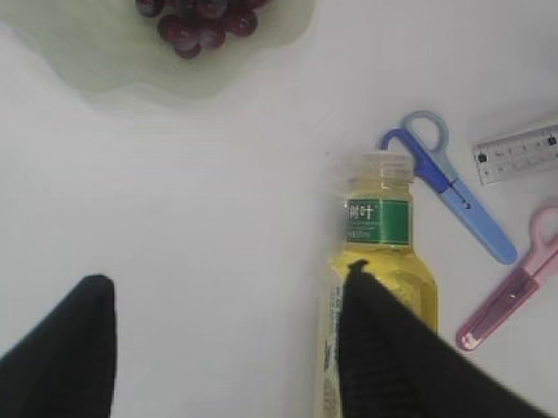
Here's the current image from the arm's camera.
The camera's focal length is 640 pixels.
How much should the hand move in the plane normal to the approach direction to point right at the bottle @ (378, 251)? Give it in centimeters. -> 9.5 cm right, 12.5 cm down.
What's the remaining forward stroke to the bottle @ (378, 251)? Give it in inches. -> 9.6 in.
